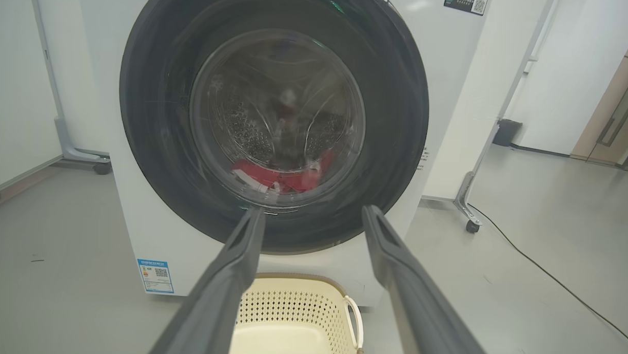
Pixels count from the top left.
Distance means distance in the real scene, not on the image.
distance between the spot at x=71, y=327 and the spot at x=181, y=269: 20.4 cm
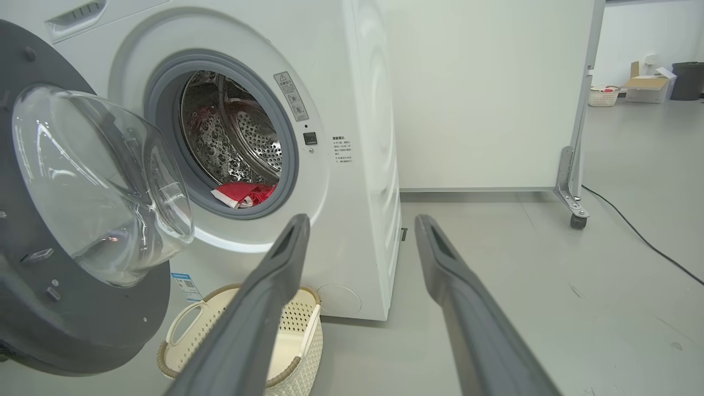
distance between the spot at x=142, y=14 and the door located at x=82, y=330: 36.6 cm
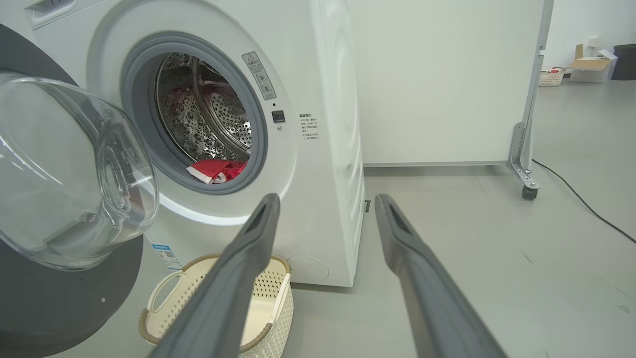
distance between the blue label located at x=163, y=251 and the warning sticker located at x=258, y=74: 56.0 cm
